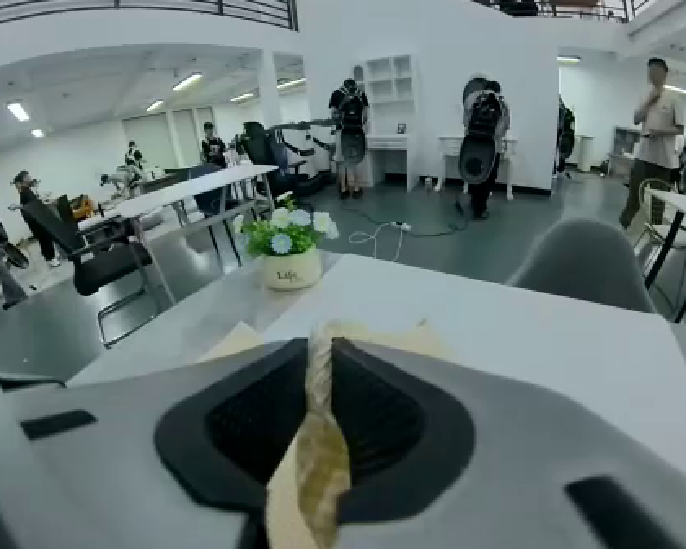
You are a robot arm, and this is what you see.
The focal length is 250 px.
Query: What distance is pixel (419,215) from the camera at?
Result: around 2.61 m
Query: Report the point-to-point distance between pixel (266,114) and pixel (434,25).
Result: around 2.92 m
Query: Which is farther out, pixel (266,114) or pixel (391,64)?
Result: pixel (266,114)
